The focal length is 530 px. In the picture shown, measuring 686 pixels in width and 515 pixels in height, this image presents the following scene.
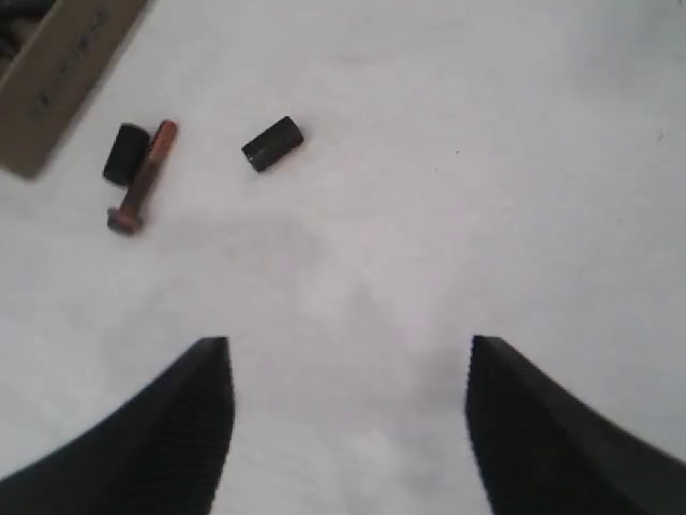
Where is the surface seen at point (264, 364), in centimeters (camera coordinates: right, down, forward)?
(-4.1, 6.7, 27.5)

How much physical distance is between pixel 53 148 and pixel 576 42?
0.316 metres

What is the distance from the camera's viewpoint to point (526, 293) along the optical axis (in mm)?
252

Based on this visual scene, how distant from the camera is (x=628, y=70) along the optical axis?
274 millimetres

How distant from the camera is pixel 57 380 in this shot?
0.302 m

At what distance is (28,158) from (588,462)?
1.101 feet

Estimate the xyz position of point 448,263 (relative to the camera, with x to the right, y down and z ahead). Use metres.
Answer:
(0.053, 0.015, 0.266)

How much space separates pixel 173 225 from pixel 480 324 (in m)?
0.183

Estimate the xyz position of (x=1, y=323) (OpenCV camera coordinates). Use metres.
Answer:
(-0.207, 0.054, 0.323)

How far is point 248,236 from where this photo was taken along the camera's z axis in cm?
30.0

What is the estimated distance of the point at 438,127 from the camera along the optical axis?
291 mm

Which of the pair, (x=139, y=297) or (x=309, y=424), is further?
(x=139, y=297)

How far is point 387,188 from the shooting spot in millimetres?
287

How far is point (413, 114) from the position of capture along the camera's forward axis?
297 mm

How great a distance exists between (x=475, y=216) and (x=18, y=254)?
0.914ft

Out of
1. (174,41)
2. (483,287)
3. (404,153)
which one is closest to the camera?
(483,287)

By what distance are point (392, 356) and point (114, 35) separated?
273mm

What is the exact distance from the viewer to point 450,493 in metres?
0.235

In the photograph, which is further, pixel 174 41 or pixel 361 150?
pixel 174 41

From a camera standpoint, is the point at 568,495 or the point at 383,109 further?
the point at 383,109

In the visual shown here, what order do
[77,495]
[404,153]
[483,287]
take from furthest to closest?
[404,153]
[483,287]
[77,495]

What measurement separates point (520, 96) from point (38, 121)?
27.6 cm

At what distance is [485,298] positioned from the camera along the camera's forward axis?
25.6 cm
